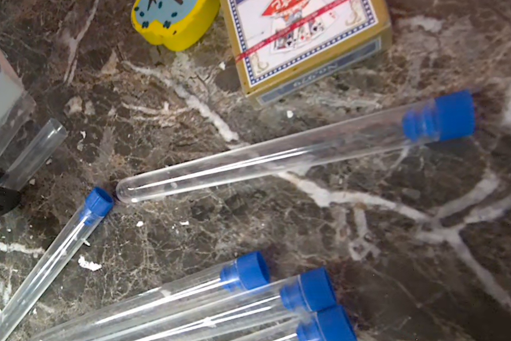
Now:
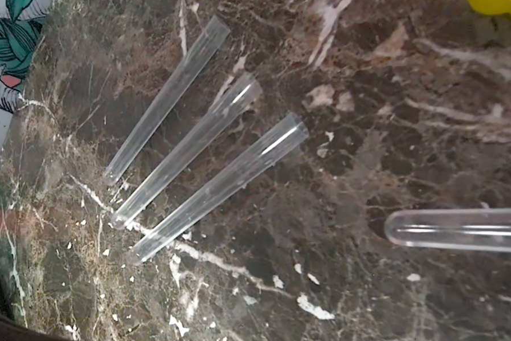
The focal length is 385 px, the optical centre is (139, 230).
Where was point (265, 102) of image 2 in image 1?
[39, 113]
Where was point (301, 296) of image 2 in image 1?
[80, 257]
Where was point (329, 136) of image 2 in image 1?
[83, 134]
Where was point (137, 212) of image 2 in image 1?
out of view
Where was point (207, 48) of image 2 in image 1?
out of view
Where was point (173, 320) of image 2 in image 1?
out of view
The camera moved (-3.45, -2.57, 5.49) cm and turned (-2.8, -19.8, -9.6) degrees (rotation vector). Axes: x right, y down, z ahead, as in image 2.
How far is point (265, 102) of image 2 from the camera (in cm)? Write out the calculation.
In image 1: (39, 113)
Lens distortion: small, but non-square pixels can throw off triangulation
Depth by eye ~ 23.0 cm
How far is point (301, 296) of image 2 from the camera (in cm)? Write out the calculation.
In image 1: (80, 257)
Lens distortion: small, but non-square pixels can throw off triangulation
Depth by eye ~ 19.2 cm
